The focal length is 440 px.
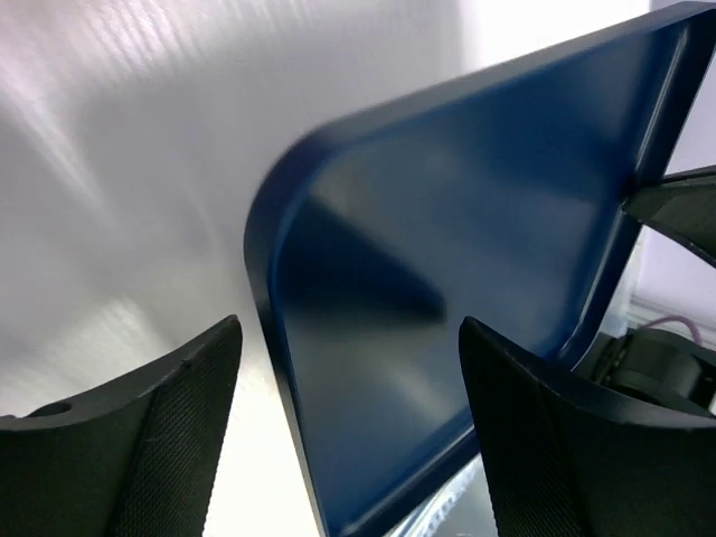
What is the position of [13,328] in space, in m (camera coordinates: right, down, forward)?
(-0.104, 0.017, 0.131)

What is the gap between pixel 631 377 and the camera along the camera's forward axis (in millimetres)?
382

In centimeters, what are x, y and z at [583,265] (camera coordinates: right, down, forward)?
(11.7, -0.3, 22.7)

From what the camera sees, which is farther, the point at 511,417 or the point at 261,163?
the point at 261,163

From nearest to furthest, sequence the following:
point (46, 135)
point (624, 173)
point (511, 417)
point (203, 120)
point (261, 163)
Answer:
point (511, 417) → point (46, 135) → point (203, 120) → point (261, 163) → point (624, 173)

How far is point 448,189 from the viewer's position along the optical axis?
5.70 inches

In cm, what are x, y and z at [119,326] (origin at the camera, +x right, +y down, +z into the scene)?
(-8.4, 1.9, 15.3)

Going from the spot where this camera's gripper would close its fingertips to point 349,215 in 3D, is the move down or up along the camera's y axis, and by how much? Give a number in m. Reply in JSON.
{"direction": "up", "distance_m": 0.034}

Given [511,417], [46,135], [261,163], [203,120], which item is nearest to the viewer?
[511,417]

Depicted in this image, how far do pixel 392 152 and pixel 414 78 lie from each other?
0.11m

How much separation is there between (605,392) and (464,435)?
167mm

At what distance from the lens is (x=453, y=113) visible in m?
0.13

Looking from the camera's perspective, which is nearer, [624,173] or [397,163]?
[397,163]

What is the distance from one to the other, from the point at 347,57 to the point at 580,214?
4.88 inches

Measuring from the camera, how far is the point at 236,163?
0.539 ft

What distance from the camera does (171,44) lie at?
0.14 meters

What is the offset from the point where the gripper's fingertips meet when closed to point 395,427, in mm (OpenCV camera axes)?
(19, 51, 44)

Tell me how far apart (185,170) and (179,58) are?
0.116 ft

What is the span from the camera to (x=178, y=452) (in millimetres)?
93

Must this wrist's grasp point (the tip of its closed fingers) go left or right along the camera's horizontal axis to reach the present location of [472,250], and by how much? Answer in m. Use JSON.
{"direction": "right", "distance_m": 0.046}

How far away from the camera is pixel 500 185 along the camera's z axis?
158 mm

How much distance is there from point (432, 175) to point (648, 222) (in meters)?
0.12

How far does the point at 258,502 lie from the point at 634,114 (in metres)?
0.27

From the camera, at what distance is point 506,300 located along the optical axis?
0.651 ft

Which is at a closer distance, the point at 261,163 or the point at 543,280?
the point at 261,163

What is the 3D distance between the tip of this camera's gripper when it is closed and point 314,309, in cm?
1.8

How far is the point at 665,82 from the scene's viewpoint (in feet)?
0.59
